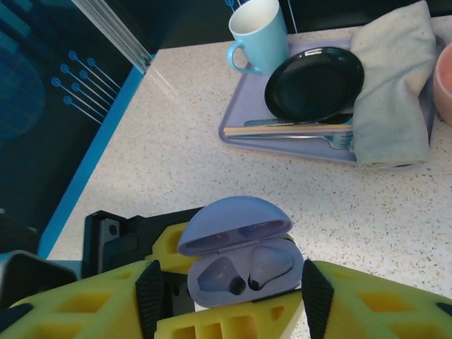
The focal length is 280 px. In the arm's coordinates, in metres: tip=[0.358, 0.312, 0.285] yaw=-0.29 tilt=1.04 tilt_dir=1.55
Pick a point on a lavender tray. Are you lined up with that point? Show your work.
Lavender tray: at (247, 105)
Spot straight below the gripper: (252, 283)
Error right in the picture ≈ -0.081 m
Error up in the picture ≈ 0.330 m
Picture right, in the arm's axes = (cos(yaw), sin(yaw)) = (cos(-0.29), sin(-0.29)) = (0.958, -0.286)
Picture up, in the arm's axes = (-sin(yaw), cos(yaw)) = (0.286, 0.958)
Move = error right · picture right + error up · picture up = -0.081 · (0.958, -0.286) + 0.330 · (0.286, 0.958) = (0.017, 0.339) m
New position = tip + move = (0.358, 0.312) + (0.017, 0.339) = (0.375, 0.651) m
Distance to move = √(0.017² + 0.339²) = 0.339 m
Lined up (within 0.02 m)? 0.339 ≥ 0.02, so no
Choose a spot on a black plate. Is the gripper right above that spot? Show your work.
Black plate: at (318, 82)
Spot straight below the gripper: (252, 283)
Error right in the picture ≈ 0.042 m
Error up in the picture ≈ 0.322 m
Picture right, in the arm's axes = (cos(yaw), sin(yaw)) = (cos(-0.29), sin(-0.29)) = (0.958, -0.286)
Picture up, in the arm's axes = (-sin(yaw), cos(yaw)) = (0.286, 0.958)
Move = error right · picture right + error up · picture up = 0.042 · (0.958, -0.286) + 0.322 · (0.286, 0.958) = (0.132, 0.296) m
New position = tip + move = (0.358, 0.312) + (0.132, 0.296) = (0.490, 0.608) m
Distance to move = √(0.132² + 0.296²) = 0.324 m
Lined up (within 0.02 m)? 0.324 ≥ 0.02, so no
